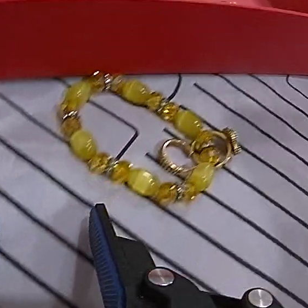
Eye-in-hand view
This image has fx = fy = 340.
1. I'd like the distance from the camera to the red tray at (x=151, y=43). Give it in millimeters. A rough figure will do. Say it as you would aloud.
One hundred fifty-nine millimetres
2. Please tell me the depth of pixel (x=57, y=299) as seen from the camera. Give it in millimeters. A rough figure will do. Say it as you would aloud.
One hundred thirteen millimetres
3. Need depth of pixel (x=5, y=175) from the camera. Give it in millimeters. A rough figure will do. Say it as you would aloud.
One hundred thirty millimetres
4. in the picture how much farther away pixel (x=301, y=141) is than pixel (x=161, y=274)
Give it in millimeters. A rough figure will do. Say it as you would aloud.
One hundred ten millimetres
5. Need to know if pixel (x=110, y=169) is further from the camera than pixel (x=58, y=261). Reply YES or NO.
YES
